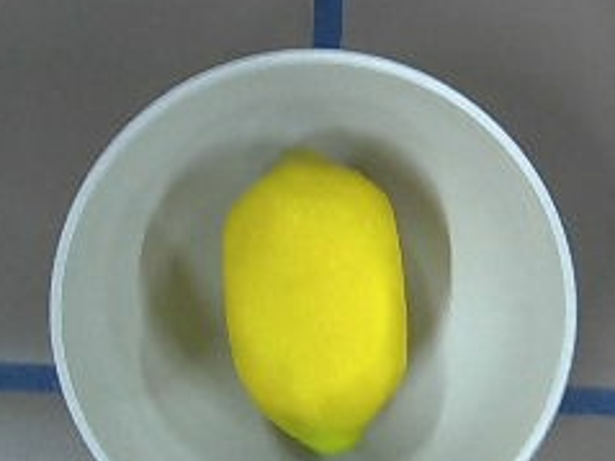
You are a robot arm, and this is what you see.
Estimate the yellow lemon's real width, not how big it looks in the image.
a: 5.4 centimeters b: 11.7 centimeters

a

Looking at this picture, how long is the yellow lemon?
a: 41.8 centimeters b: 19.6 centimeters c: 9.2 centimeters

c

